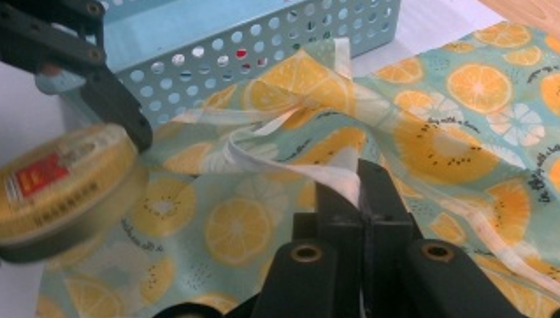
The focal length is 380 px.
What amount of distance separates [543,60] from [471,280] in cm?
32.8

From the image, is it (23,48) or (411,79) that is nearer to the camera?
(23,48)

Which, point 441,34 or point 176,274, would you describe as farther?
point 441,34

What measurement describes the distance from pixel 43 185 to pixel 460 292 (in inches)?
6.32

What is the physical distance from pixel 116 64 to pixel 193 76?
0.146 meters

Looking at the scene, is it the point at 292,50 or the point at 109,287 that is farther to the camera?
the point at 292,50

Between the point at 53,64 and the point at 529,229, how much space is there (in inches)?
10.85

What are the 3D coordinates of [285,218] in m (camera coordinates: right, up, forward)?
(0.004, -0.039, 0.249)

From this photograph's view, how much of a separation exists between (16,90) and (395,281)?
1.407ft

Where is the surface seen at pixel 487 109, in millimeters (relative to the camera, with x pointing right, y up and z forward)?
(163, 39, 288)

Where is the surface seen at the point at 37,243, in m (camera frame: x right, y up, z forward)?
(-0.092, -0.032, 0.152)

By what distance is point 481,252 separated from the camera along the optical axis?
22.1 centimetres

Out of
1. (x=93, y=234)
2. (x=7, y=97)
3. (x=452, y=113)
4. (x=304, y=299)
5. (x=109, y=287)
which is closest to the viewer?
(x=304, y=299)

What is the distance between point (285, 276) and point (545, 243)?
0.740 feet

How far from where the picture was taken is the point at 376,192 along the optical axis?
9.2 centimetres

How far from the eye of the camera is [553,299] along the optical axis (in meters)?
0.197

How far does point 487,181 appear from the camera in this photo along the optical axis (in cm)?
23.6

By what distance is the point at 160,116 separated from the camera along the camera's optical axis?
307mm

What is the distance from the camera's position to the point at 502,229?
228 millimetres

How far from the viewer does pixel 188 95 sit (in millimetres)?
302

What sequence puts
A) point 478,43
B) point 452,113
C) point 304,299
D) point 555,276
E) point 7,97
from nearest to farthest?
point 304,299 → point 555,276 → point 452,113 → point 478,43 → point 7,97

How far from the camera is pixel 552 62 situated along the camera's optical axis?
0.998ft

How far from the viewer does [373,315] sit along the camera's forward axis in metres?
0.077
